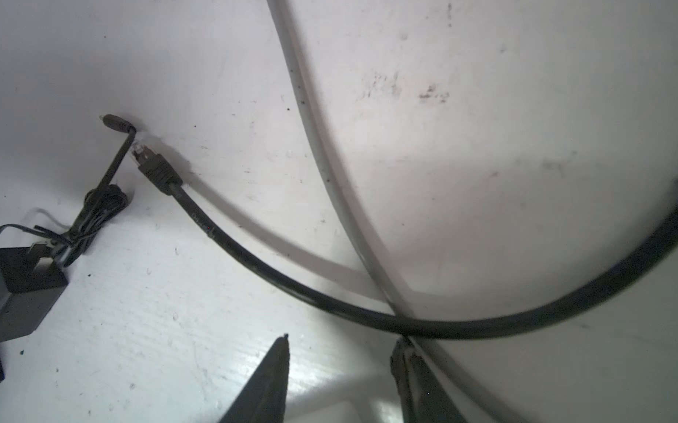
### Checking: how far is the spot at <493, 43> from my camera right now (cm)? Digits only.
9.8

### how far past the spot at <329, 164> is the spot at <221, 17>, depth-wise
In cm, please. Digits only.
2.7

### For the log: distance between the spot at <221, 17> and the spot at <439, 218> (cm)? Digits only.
16.0

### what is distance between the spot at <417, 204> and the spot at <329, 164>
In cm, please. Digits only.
4.3

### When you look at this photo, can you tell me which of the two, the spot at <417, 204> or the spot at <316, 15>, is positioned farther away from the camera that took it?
spot at <316, 15>

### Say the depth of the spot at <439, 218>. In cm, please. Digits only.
10.1

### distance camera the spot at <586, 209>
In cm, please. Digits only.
8.6

